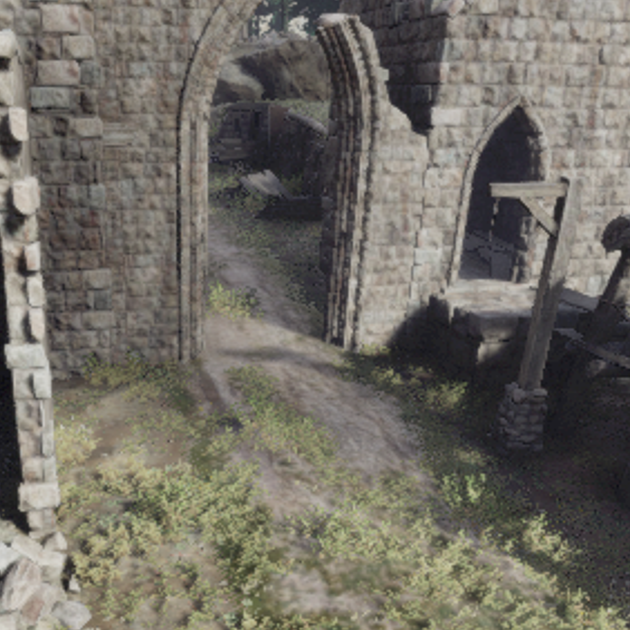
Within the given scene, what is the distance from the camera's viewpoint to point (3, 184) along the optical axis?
9077mm

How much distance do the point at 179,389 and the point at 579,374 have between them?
25.2 feet

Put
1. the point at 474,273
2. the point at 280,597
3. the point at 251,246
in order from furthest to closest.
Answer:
1. the point at 251,246
2. the point at 474,273
3. the point at 280,597

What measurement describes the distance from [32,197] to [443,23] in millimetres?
10303

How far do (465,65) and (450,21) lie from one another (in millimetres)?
936

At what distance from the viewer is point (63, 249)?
14106 millimetres

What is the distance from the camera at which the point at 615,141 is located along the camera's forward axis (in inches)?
726

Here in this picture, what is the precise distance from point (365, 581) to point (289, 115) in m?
28.9

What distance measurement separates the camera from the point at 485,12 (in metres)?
16.4

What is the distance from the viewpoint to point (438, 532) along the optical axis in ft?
35.7

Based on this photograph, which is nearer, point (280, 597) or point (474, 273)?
point (280, 597)

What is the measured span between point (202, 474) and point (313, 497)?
1.97 meters

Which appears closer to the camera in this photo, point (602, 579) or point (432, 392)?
point (602, 579)

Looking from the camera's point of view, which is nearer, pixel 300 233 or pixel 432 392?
pixel 432 392

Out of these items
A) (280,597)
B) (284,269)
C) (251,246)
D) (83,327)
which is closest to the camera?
(280,597)

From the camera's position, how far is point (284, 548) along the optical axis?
33.4 feet

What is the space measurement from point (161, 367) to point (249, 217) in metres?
13.1

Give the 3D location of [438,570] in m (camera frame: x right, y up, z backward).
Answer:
(1.74, -3.69, -10.10)

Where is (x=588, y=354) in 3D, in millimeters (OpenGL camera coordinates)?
(4877, -851, -14000)

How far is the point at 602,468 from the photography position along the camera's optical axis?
1332 centimetres

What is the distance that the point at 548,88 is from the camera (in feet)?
57.3

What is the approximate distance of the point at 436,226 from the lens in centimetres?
1739

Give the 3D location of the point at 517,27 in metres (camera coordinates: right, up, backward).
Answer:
(3.99, 5.71, -16.82)
